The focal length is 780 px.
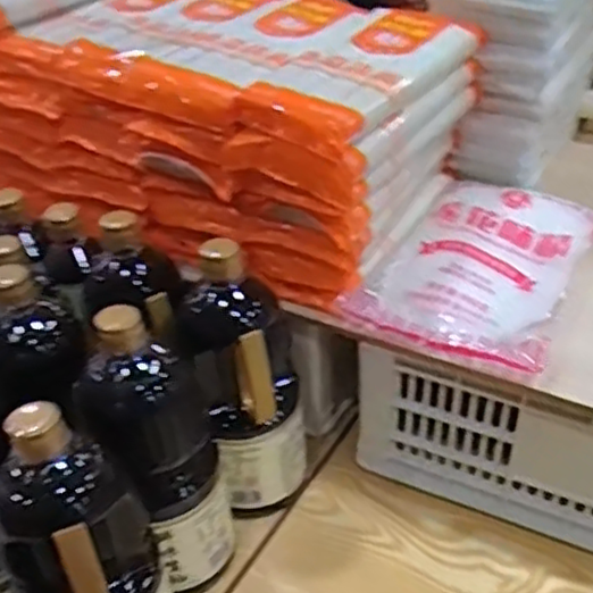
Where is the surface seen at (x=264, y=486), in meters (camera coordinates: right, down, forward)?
(-0.031, 0.184, 0.744)

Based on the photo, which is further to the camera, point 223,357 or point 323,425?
point 323,425

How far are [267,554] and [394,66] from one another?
0.473 meters

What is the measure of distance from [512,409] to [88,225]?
0.438m

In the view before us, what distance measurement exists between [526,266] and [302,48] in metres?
0.296

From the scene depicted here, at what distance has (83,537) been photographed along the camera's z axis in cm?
51.1

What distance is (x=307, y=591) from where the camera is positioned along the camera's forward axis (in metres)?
0.705

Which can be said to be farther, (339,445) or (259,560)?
(339,445)

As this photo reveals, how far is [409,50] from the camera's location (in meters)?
0.758

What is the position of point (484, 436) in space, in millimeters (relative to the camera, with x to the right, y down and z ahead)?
(178, 133, 727)

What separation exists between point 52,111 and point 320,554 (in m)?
0.511

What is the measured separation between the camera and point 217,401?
2.257ft

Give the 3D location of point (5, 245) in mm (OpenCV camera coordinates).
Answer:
(-269, -46, 738)

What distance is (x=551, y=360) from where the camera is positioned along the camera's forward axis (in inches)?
25.76

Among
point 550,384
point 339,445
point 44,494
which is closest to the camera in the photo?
point 44,494

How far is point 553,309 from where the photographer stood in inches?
27.78

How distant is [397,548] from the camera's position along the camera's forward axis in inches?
29.05

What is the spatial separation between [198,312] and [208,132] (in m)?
0.157

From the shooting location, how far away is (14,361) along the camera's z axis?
647mm

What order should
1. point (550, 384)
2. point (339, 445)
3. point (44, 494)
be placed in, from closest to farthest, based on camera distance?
point (44, 494), point (550, 384), point (339, 445)

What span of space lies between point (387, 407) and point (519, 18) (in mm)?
403

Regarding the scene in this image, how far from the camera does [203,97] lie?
0.708m

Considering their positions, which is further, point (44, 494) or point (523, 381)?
point (523, 381)
